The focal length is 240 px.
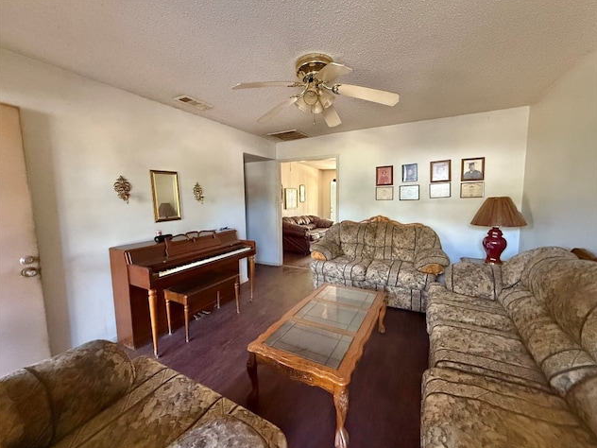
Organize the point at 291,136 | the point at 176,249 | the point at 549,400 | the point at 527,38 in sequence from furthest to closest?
the point at 291,136 → the point at 176,249 → the point at 527,38 → the point at 549,400

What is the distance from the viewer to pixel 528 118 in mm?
3022

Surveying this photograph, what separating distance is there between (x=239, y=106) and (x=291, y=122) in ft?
2.95

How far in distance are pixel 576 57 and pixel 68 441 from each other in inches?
151

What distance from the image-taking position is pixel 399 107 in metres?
2.98

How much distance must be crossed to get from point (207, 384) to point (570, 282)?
245 centimetres

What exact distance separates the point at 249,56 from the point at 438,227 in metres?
3.29

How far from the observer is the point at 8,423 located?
2.65ft

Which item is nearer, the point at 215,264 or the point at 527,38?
the point at 527,38

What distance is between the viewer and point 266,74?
6.91 feet

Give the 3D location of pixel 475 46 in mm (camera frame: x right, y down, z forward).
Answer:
(1271, -1272, 1752)

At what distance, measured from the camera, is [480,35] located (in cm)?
163

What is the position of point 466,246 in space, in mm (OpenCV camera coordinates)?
(2382, 314, 3480)

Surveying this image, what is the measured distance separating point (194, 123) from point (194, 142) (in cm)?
23

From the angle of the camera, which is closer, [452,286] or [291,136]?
[452,286]

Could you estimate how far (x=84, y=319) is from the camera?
7.14ft

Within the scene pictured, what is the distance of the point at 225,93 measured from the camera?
247 centimetres

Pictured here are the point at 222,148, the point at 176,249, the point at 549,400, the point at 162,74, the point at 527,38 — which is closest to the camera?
the point at 549,400

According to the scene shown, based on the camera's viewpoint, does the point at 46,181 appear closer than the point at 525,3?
No

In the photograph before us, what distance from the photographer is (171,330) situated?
254cm

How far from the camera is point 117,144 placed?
2.33 meters

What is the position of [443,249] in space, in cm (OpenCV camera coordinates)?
(214, 37, 361)

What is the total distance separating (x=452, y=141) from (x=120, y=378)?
4.21 metres
